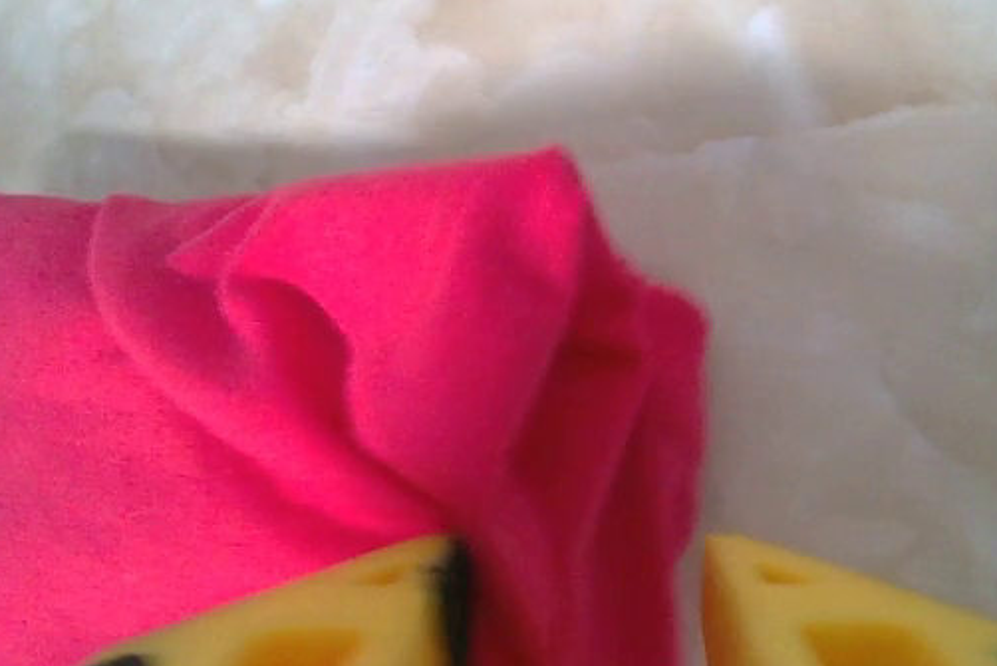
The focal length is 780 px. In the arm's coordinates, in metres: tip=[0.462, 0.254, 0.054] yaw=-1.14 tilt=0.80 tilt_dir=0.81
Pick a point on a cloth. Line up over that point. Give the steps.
Cloth: at (209, 400)
Spot straight below the gripper: (626, 564)
Gap right in the image ≈ -0.058 m
Gap up in the image ≈ 0.023 m
Image right, in the arm's axes = (cos(yaw), sin(yaw)) = (cos(-1.14), sin(-1.14)) = (0.418, -0.909)
Image up, in the arm's axes = (-sin(yaw), cos(yaw)) = (0.909, 0.418)
Move = gap right * image right + gap up * image up = -0.058 * (0.418, -0.909) + 0.023 * (0.909, 0.418) = (-0.003, 0.062) m
New position = tip + move = (0.462, 0.254) + (-0.003, 0.062) = (0.459, 0.316) m
Length of the move = sqrt((-0.003)^2 + 0.062^2) = 0.062 m
Lined up to begin with (within 0.02 m)? 0.062 >= 0.02, so no
